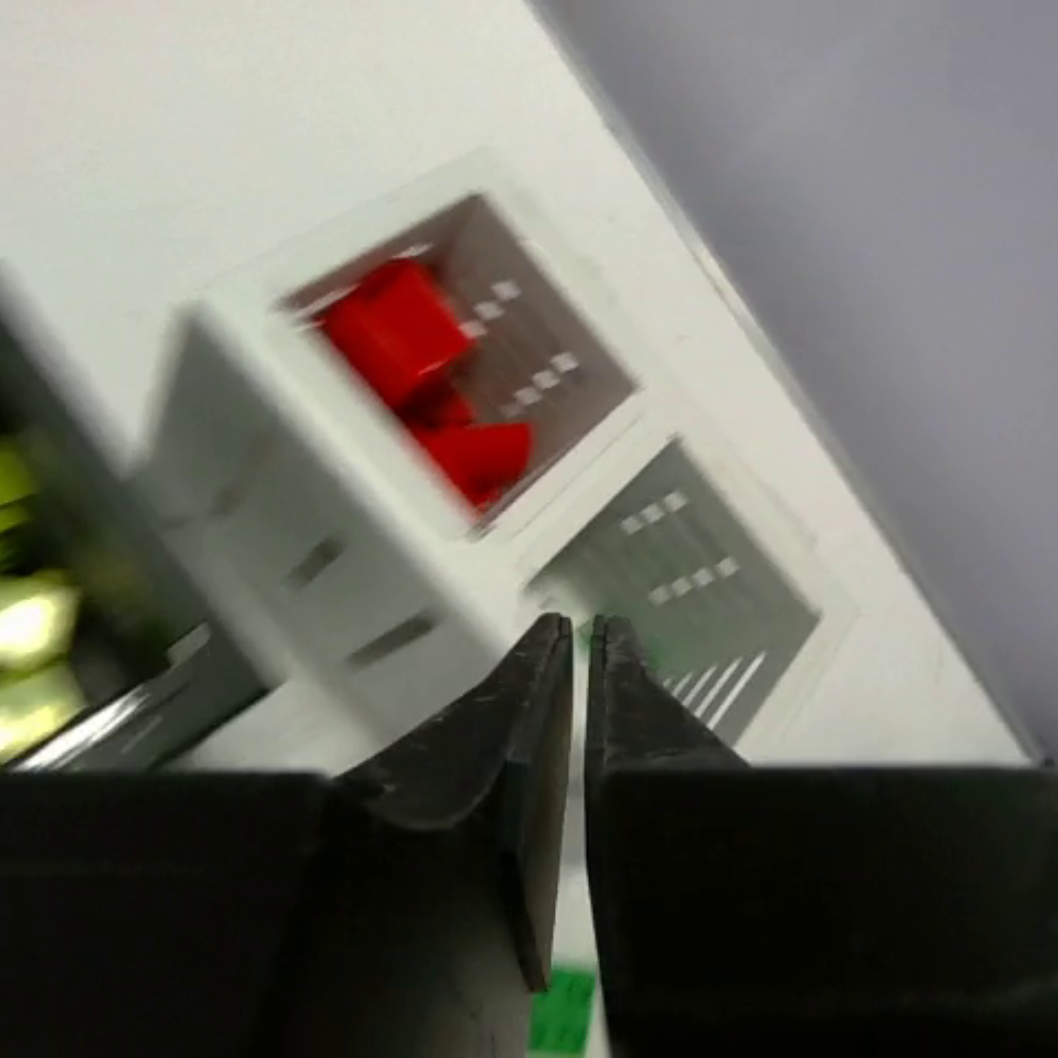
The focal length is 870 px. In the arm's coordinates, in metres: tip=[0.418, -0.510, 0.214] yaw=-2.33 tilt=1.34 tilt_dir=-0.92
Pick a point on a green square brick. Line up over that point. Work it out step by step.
Green square brick: at (565, 1008)
Where the gripper would land: (294, 770)
Offset right in the image: about 0.102 m
Offset up in the image: about -0.077 m
Image right, in the arm's axes = (cos(yaw), sin(yaw)) = (cos(-2.33), sin(-2.33)) = (-0.688, -0.725)
Image up, in the arm's axes = (-sin(yaw), cos(yaw)) = (0.725, -0.688)
Move = offset right * image right + offset up * image up = 0.102 * (-0.688, -0.725) + (-0.077) * (0.725, -0.688) = (-0.126, -0.021) m
Target = tip + move = (0.418, -0.510) + (-0.126, -0.021) = (0.292, -0.531) m
Length of the move = sqrt((-0.126)^2 + (-0.021)^2) = 0.128 m
Lined up to begin with (within 0.02 m)? 0.128 >= 0.02, so no
